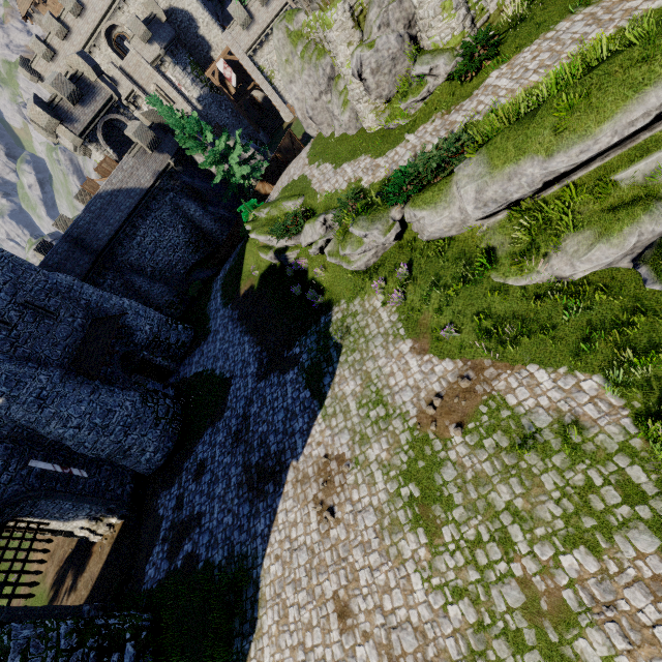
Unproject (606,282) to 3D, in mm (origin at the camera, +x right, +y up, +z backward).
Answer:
(7443, 1299, -8938)

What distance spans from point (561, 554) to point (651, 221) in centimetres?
776

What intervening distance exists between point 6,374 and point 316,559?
16759mm

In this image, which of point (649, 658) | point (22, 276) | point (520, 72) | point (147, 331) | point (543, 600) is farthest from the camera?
point (147, 331)

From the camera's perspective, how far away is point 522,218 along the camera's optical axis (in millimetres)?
10336

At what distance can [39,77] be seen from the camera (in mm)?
39125

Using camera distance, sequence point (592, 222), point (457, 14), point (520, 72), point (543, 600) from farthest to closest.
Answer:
point (457, 14) → point (520, 72) → point (592, 222) → point (543, 600)

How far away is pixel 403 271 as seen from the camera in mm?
12992

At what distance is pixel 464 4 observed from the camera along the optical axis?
13117 mm

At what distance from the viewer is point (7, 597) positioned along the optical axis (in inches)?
630

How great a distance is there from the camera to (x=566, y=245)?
9234 millimetres

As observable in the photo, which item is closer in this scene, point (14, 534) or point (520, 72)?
point (520, 72)

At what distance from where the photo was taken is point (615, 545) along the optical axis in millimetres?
6523

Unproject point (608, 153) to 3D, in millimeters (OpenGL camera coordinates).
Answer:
(7099, 4535, -8461)

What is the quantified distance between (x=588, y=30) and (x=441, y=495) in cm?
1436

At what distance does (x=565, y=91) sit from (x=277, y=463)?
48.3 ft

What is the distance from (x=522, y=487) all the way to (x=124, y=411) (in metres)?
19.6

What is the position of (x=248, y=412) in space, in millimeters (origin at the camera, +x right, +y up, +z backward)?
(-4204, -4151, -16922)

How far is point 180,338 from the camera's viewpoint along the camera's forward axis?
86.3 feet

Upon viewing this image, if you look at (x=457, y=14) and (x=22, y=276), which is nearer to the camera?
(x=457, y=14)

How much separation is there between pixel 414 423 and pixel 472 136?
986 cm

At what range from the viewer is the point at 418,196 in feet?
40.8
